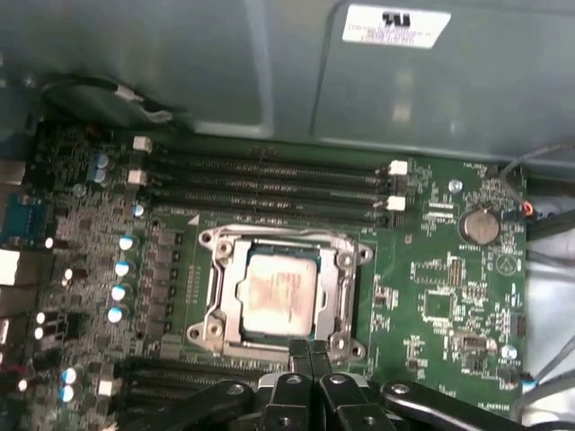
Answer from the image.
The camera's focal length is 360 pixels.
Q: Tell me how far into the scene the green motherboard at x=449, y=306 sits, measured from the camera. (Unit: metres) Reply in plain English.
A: Estimated at 0.207 m.
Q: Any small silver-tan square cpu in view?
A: yep
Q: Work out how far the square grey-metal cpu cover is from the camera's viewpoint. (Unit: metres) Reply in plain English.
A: Close to 0.204 m.
